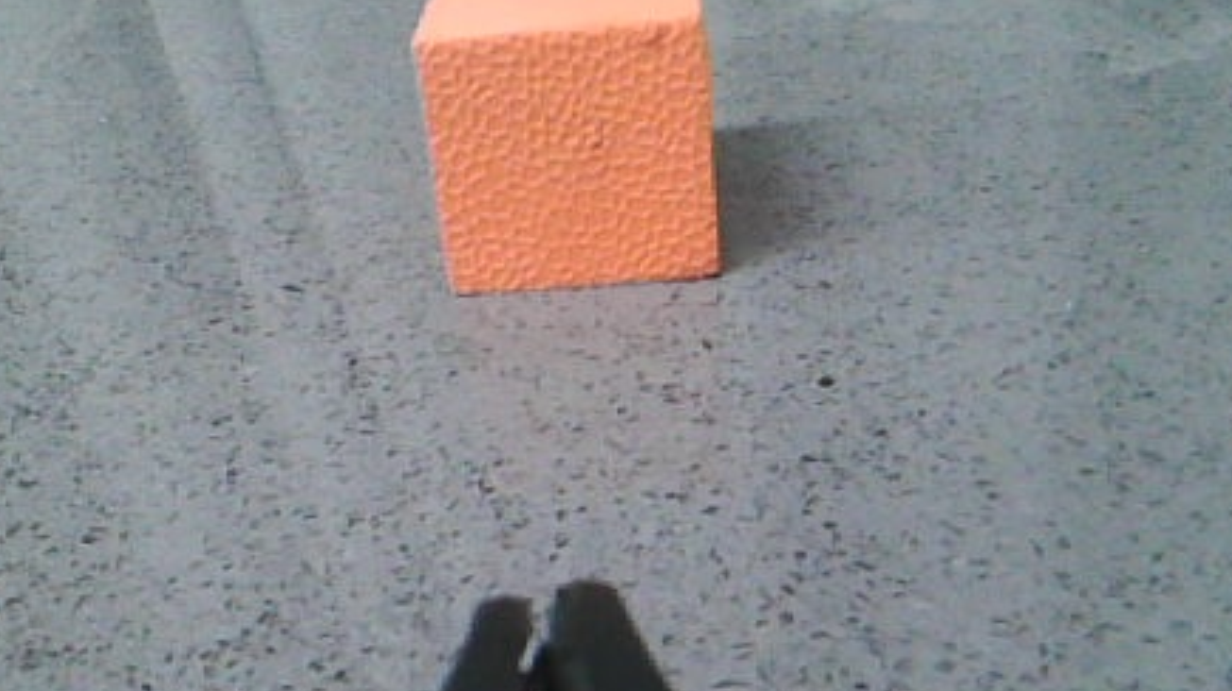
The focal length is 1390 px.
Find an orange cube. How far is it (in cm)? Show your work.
Position in the image: (565, 72)
Edges: (430, 126), (709, 101)
Size in the image = √((709 − 430)² + (126 − 101)²) = 280 px
Actual size ≈ 5.8 cm
Distance = focal length × actual size ÷ size in the image = 1390 × 5.8 ÷ 280 = 28.8 cm
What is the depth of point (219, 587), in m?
0.23
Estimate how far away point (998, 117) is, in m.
0.36
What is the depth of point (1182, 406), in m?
0.25
